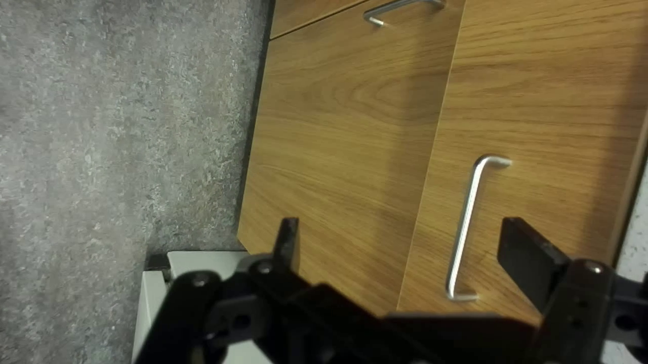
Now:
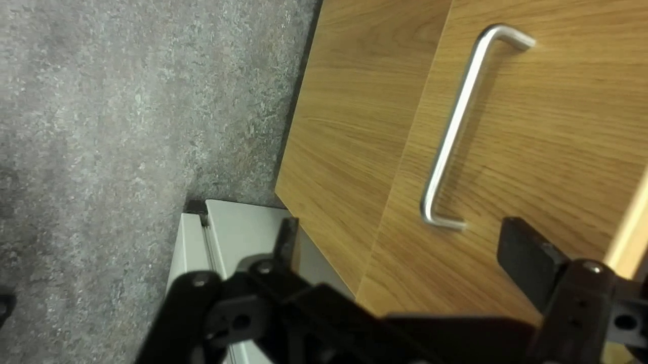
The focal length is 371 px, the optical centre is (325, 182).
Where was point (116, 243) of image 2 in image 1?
[74, 309]
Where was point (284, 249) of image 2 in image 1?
on the gripper
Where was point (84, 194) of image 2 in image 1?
[36, 263]
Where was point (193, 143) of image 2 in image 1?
[150, 197]
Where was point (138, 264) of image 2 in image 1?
[101, 328]
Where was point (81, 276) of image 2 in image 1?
[38, 350]
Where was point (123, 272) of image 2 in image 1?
[84, 339]
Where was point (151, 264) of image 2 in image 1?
[114, 325]
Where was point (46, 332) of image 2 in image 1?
out of view
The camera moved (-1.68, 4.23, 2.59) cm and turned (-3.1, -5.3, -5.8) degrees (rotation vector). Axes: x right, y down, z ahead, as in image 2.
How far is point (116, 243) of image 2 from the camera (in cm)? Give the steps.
Match in image 1: (74, 309)
Lens distortion: small
Corrected for the turn = (74, 309) rotated by (3.1, 5.3, 5.8) degrees = (115, 258)
Parallax in y = 258 - 243 = 15 px
Pixels from centre = 258 - 182 = 76 px
Depth = (focal length * move down - pixels from centre * move ahead) / parallax = (371 * 4.23 - 76 * 2.59) / 15 = (1569.33 - 196.84) / 15 = 1372.49 / 15 = 91.5 cm
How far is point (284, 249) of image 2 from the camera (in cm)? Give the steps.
Match in image 1: it moves with the camera, so can't triangulate
Estimated depth: about 12.8 cm
